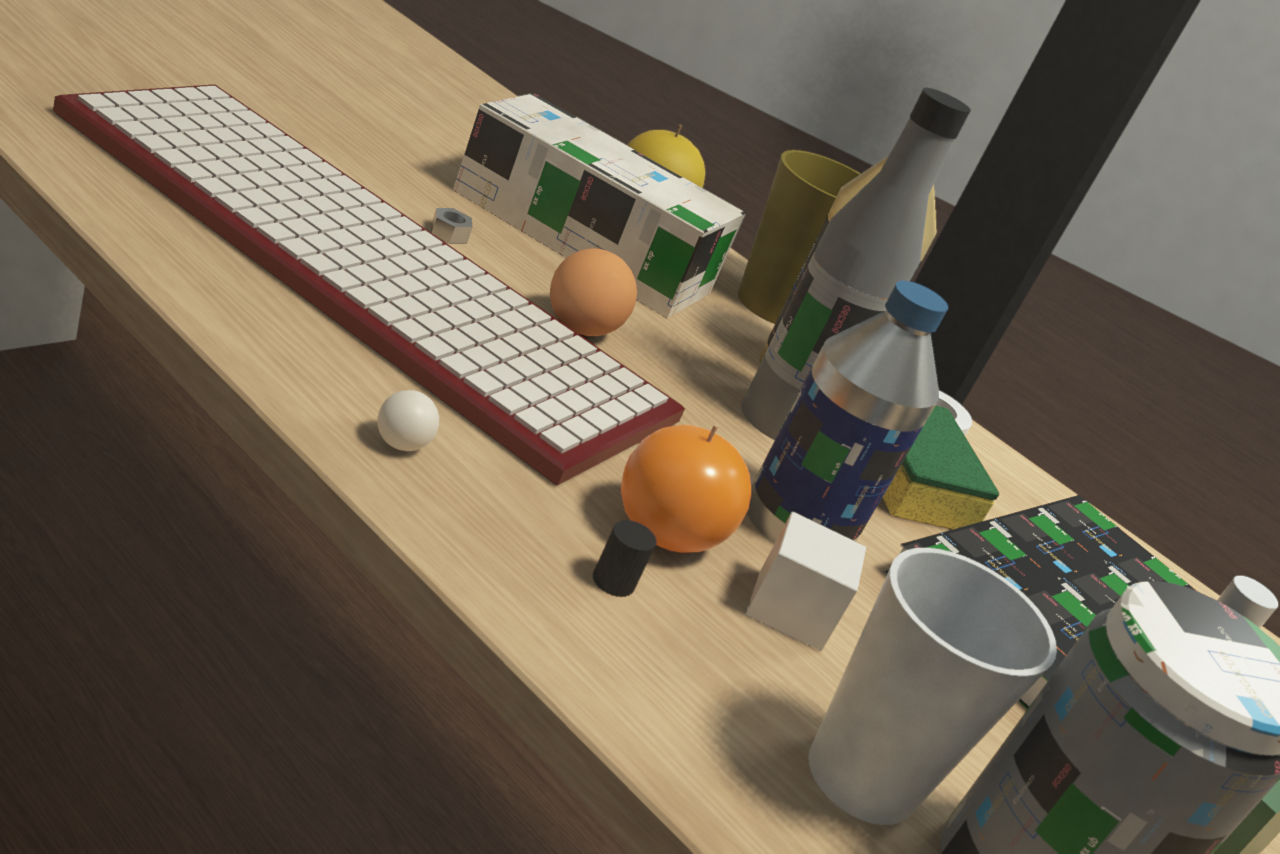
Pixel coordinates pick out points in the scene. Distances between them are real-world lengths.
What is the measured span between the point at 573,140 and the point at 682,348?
179mm

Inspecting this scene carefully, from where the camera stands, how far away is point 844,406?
68.3 centimetres

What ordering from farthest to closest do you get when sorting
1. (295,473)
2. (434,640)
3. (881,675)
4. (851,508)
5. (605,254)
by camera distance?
(605,254), (851,508), (295,473), (434,640), (881,675)

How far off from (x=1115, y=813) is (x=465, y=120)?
0.798 m

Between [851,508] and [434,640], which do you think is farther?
[851,508]

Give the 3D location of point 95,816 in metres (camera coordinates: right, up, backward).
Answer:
(-0.516, -0.369, -1.226)

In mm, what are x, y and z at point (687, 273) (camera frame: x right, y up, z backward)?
(33, 107, -901)

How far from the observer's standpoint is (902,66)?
152.22 inches

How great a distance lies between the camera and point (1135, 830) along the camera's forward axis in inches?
19.29

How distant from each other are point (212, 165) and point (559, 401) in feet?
0.930

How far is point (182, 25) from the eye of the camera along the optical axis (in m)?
1.039

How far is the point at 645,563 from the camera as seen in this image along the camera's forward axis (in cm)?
63.3

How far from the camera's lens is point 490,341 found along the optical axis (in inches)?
30.37

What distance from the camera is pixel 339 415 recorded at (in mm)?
679

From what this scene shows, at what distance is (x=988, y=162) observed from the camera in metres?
2.325

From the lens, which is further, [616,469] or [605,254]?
[605,254]

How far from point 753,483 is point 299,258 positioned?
300 mm
